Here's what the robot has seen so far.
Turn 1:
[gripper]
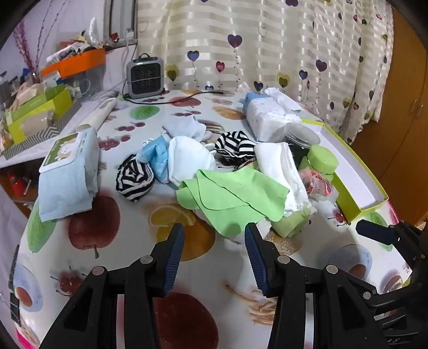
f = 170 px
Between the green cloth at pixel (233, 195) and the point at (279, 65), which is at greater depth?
the point at (279, 65)
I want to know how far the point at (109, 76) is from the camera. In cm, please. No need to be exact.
about 58 cm
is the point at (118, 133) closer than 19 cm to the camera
no
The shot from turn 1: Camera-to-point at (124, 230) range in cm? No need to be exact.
about 17 cm
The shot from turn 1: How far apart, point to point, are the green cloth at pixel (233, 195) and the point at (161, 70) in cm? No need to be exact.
about 49 cm
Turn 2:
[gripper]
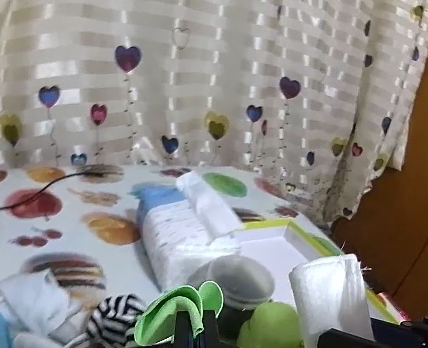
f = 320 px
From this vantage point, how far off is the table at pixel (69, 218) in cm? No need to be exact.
about 42 cm
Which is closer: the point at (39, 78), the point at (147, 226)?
the point at (147, 226)
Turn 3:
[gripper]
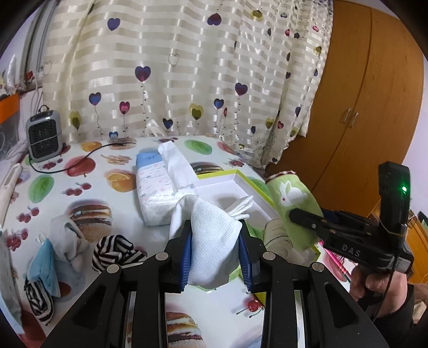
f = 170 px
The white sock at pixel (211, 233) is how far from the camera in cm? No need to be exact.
about 10 cm
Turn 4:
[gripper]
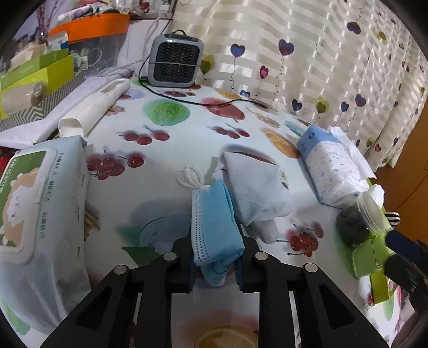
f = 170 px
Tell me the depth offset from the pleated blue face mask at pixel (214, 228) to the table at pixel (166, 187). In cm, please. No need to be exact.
about 7 cm
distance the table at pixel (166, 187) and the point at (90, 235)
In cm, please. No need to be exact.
about 9 cm
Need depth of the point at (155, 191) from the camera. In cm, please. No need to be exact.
about 16 cm
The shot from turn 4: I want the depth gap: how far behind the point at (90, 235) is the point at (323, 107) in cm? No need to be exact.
about 44 cm
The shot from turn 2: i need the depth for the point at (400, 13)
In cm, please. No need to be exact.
about 82 cm
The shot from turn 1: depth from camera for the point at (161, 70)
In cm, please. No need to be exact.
about 44 cm
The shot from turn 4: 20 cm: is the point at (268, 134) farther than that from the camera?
yes
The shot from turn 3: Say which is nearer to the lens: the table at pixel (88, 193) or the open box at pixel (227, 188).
the table
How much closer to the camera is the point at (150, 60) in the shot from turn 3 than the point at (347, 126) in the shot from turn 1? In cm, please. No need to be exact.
37 cm
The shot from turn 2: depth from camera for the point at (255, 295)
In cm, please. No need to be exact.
about 28 cm
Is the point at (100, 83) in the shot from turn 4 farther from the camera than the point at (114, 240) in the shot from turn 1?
yes
